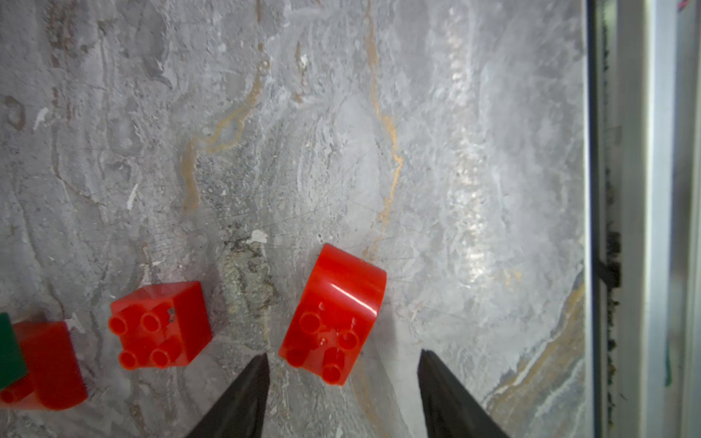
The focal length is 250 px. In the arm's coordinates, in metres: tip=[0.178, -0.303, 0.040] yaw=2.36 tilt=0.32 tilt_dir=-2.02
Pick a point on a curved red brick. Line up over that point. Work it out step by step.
Curved red brick: at (333, 315)
Spot straight below the gripper: (344, 363)
Error right in the image ≈ -0.003 m
Error up in the image ≈ 0.019 m
Image right, in the arm's axes = (cos(yaw), sin(yaw)) = (cos(2.36), sin(2.36)) = (-0.710, 0.704)
Image up, in the arm's axes = (-sin(yaw), cos(yaw)) = (-0.704, -0.710)
Move = error right × image right + error up × image up = -0.003 × (-0.710, 0.704) + 0.019 × (-0.704, -0.710) = (-0.011, -0.016) m
Goal = tip + move = (0.178, -0.303) + (-0.011, -0.016) = (0.167, -0.319) m
Distance to move = √((-0.011)² + (-0.016)²) = 0.019 m
Lined up already (within 0.02 m)? 0.019 < 0.02, so yes
